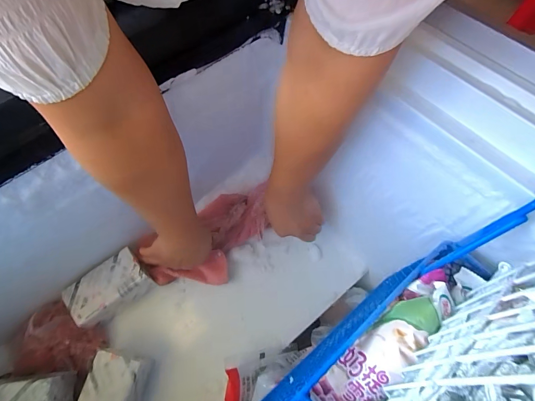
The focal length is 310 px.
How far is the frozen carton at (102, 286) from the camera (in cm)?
50.4
